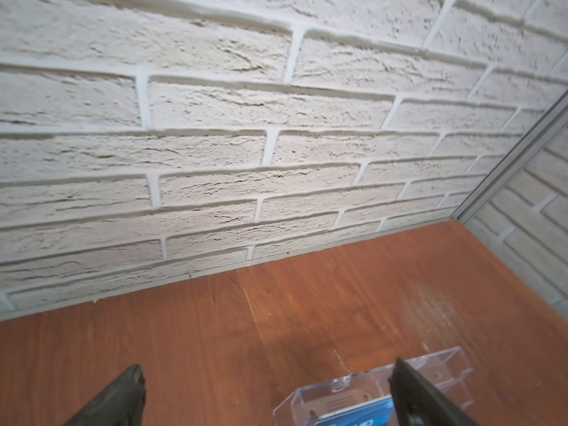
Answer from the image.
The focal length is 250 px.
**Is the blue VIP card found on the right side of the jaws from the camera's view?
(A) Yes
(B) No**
A

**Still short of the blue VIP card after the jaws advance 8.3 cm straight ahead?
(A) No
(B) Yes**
A

